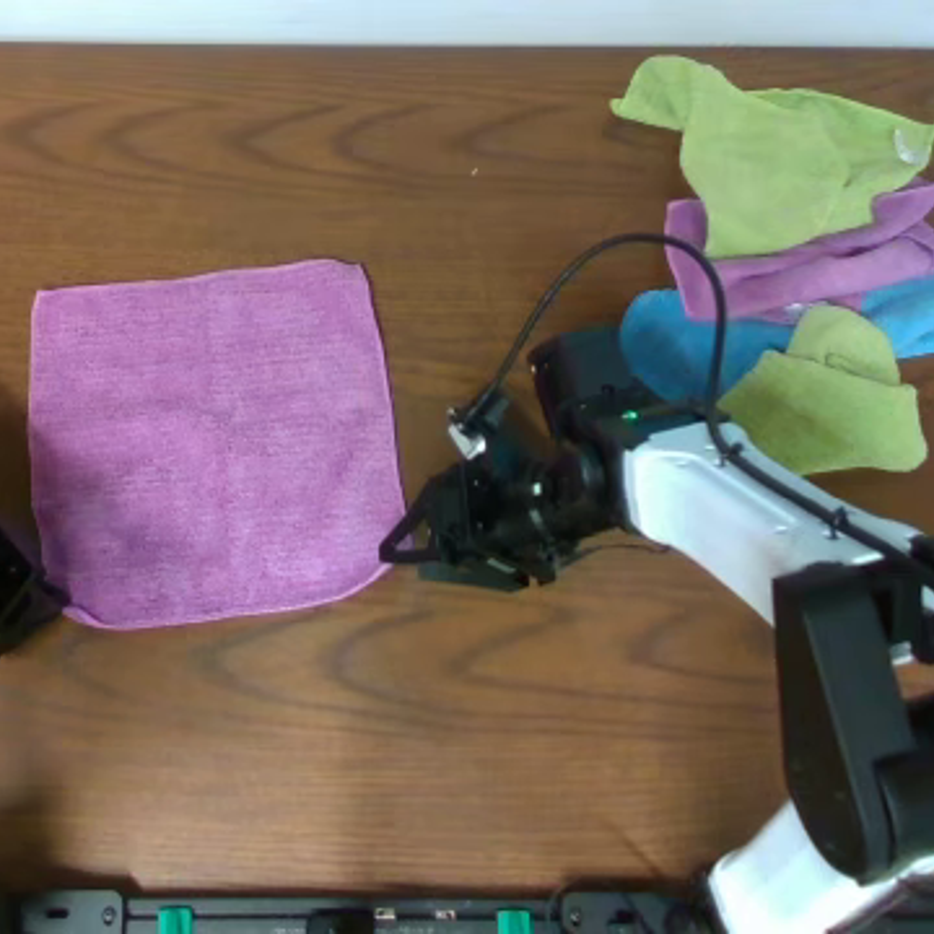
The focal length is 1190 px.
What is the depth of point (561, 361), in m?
0.762
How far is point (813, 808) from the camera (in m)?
0.498
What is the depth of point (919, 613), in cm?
50.2
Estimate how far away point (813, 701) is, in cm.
47.4
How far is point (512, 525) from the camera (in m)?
0.787
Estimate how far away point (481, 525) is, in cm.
78.6
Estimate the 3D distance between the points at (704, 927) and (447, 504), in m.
0.302
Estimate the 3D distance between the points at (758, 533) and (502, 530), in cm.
26.4
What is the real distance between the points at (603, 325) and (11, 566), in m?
0.423
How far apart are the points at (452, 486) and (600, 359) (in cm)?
13.7
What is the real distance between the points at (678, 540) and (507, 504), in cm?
17.4
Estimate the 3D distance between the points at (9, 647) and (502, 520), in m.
0.354
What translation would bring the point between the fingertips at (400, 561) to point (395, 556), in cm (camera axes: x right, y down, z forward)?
-0.6, -0.6, -3.1
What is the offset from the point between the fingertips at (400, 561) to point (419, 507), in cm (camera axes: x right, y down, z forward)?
1.0, -4.2, -4.1
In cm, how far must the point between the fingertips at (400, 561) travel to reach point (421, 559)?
6.2
